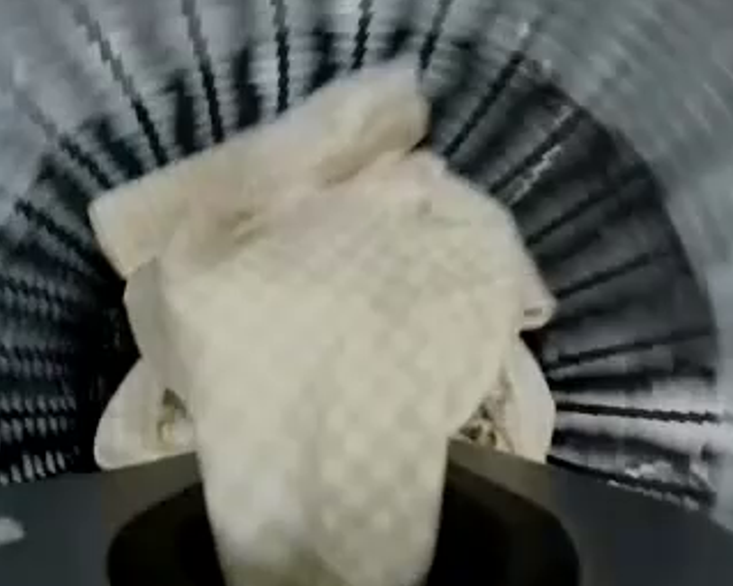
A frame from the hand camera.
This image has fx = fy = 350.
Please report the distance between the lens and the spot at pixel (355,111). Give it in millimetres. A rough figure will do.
I'd estimate 141 mm.

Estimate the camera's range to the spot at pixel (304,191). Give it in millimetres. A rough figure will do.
About 154 mm.

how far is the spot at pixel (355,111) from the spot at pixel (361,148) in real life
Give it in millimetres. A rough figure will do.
The distance is about 17 mm.

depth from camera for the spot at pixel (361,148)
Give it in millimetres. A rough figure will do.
I'd say 152 mm.

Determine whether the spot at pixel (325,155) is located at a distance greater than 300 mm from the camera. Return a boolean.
False

